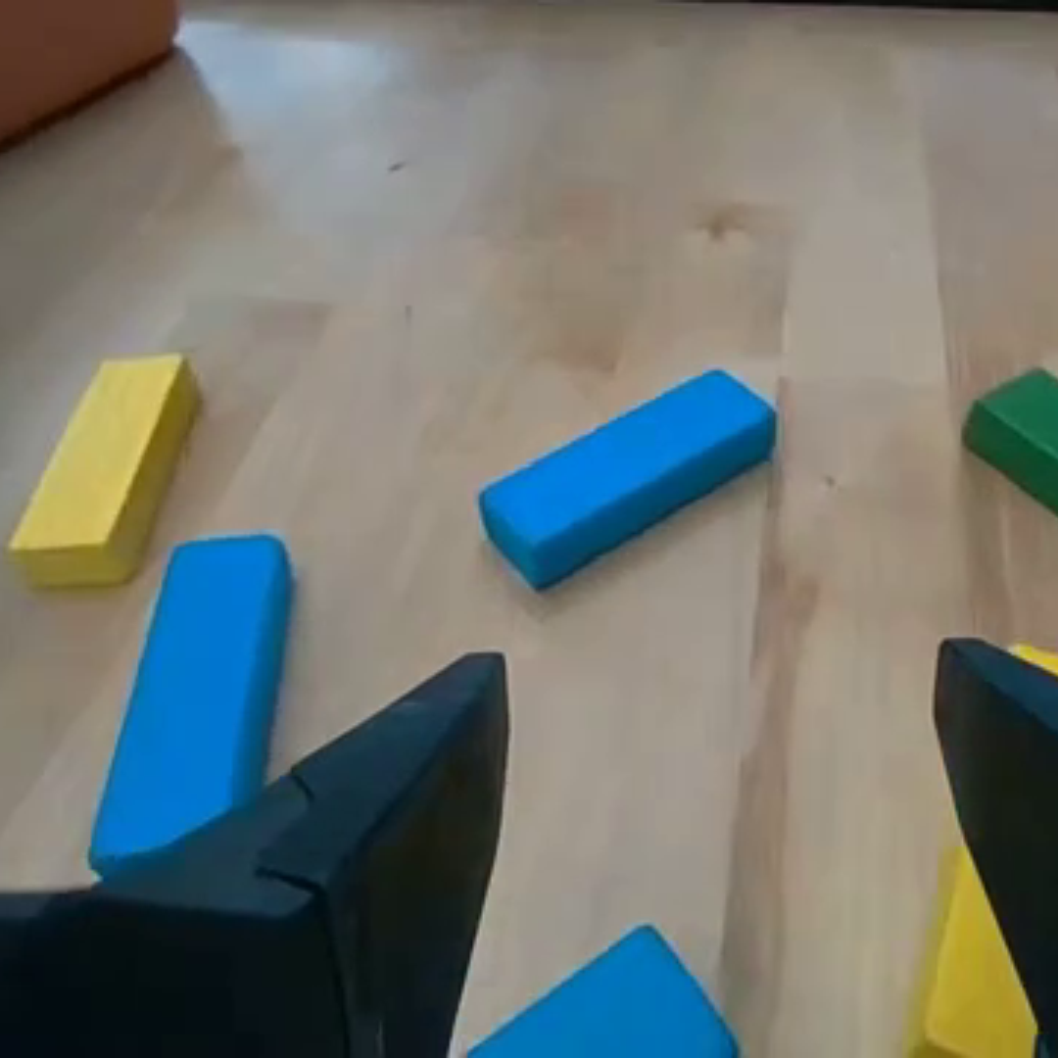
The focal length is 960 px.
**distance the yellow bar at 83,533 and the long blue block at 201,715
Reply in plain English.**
It comes to 2.6 inches.

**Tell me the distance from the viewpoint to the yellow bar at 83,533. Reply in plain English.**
8.6 inches.

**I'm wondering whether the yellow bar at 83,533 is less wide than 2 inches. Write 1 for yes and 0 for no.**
1

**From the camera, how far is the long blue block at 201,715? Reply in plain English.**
Roughly 7.2 inches from the viewpoint.

